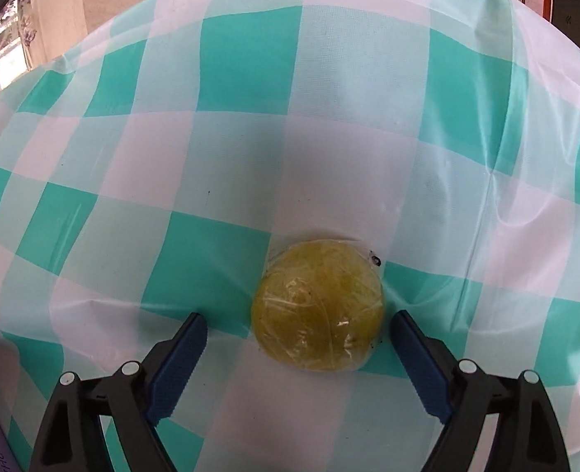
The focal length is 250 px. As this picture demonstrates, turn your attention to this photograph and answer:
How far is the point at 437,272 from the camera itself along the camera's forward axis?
0.356ft

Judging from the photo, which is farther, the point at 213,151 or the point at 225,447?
the point at 213,151

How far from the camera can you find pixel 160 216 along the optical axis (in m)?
0.13

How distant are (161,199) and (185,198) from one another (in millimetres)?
16

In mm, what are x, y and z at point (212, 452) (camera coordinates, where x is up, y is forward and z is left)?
(-100, 82, 38)

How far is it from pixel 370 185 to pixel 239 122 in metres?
0.07

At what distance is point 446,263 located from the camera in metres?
0.11

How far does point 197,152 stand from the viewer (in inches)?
4.86

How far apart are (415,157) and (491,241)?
0.192 ft

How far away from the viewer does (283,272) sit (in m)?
0.10

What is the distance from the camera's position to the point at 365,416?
0.09 metres

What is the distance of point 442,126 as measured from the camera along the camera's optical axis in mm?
88

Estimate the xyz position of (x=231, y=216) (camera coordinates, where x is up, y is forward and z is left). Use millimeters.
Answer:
(10, 125, 29)

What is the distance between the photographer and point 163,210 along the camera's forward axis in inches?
5.02

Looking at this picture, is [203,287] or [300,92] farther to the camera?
[203,287]

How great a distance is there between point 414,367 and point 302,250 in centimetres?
6.7

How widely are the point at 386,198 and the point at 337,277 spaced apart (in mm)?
43

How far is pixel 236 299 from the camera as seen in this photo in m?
0.12

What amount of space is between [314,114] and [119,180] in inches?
4.67

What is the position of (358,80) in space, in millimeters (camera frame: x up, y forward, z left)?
(66, 91, -28)

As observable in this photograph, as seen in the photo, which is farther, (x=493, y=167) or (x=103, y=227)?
(x=103, y=227)
